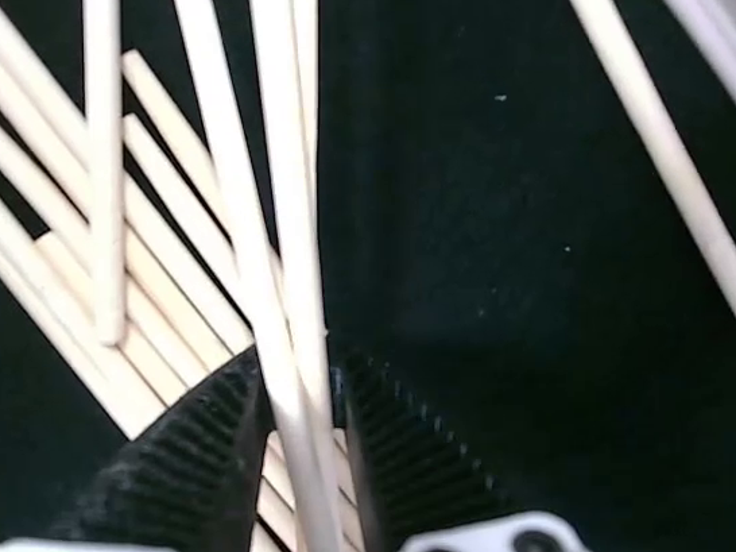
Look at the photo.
Q: Depth order question: does point [667, 504] come after point [116, 301] going away from the camera? True or false?
A: true
Q: Give the range difference of point [627, 439] relative to point [320, 139]. (Unit: centimetres)
A: 2.2 cm
Q: Less than 22 cm between the lens and point [574, 50]? True or false?
A: true
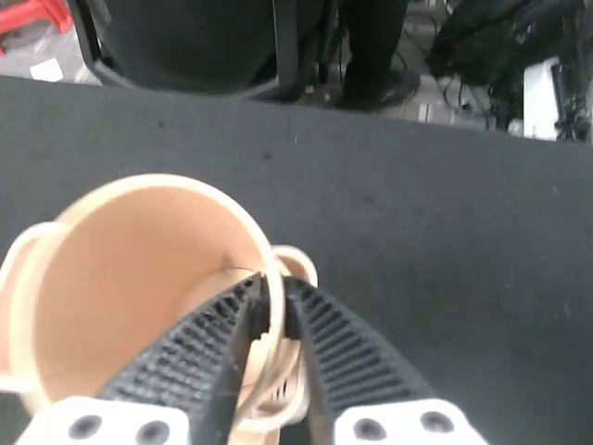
Q: Depth order question: does point [83, 121] come after point [302, 245] going away from the camera? True or false?
A: true
Q: Less than 20 cm between the lens and point [252, 161]? True or false?
A: false
